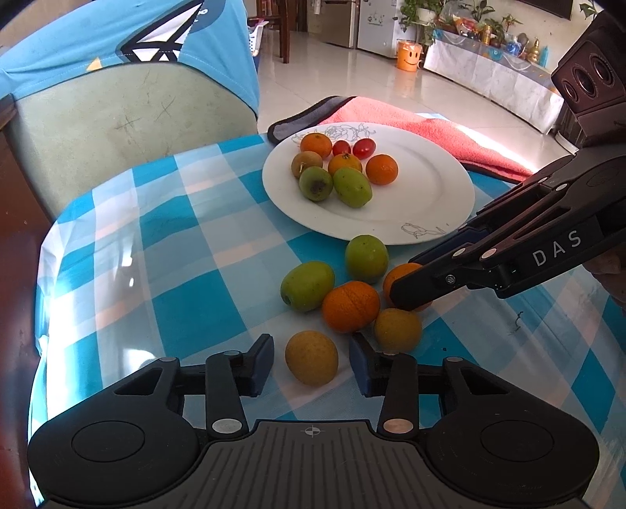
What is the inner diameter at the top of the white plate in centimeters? 18.5
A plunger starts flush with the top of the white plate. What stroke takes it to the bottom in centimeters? 1.3
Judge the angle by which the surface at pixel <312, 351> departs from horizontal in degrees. 11
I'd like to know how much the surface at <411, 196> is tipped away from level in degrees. 1
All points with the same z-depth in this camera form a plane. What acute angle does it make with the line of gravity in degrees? 48
